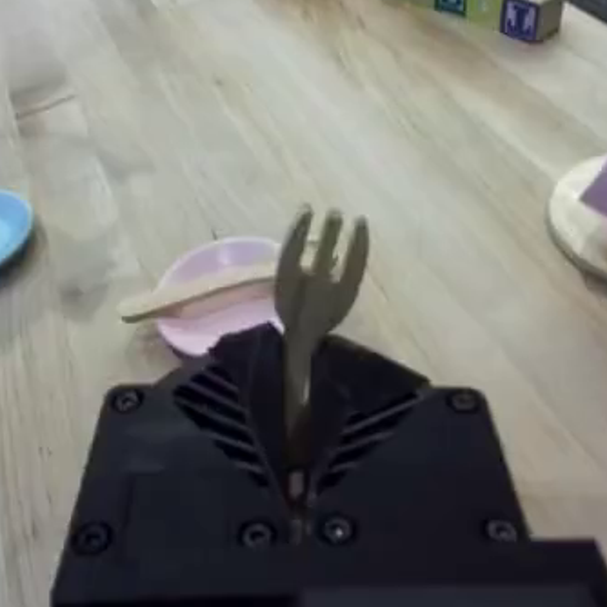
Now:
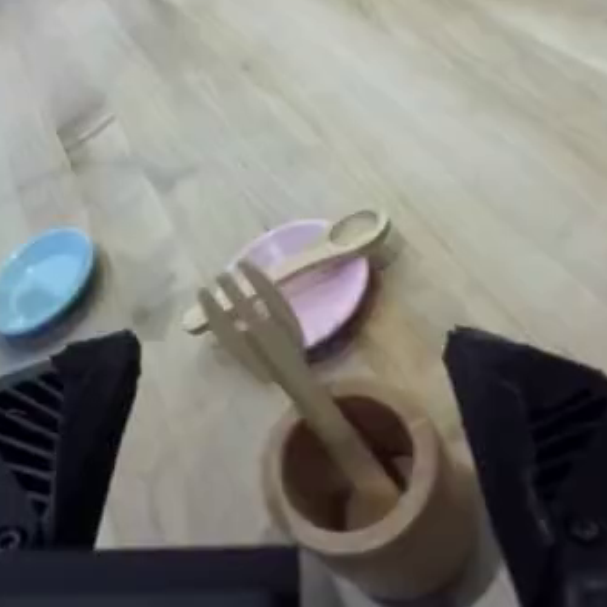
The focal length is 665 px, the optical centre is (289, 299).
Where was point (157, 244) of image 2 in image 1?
[100, 228]
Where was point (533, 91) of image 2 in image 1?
[480, 171]
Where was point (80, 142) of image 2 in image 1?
[33, 112]
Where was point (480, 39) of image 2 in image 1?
[441, 113]
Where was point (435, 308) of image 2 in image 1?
[365, 343]
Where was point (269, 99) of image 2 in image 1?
[236, 117]
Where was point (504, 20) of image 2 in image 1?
[463, 103]
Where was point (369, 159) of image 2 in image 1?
[324, 195]
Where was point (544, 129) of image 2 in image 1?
[484, 206]
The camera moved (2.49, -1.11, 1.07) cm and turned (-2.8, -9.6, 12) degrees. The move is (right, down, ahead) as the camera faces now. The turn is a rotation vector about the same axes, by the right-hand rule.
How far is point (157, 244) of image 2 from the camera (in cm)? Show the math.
Same point in image 1: (100, 228)
Lens distortion: small
With the camera's turn undone = (100, 228) rotated by (2.8, 9.6, -12) degrees = (201, 226)
Disparity in x = 201 − 157 = 44 px
Pixels from centre = 201 − 289 = -88 px
Depth = (focal length × move right − pixels from centre × move ahead) / disparity = (665 × 2.49 − (-88) × 1.07) / 44 = (1655.85 − (-94.16)) / 44 = 1750.01 / 44 = 39.8 cm
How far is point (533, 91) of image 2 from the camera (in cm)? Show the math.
Same point in image 1: (480, 171)
Lens distortion: small
With the camera's turn undone = (480, 171) rotated by (2.8, 9.6, -12) degrees = (573, 76)
Disparity in x = 573 − 533 = 40 px
Pixels from centre = 573 − 289 = 284 px
Depth = (focal length × move right − pixels from centre × move ahead) / disparity = (665 × 2.49 − 284 × 1.07) / 40 = (1655.85 − 303.88) / 40 = 1351.97 / 40 = 33.8 cm
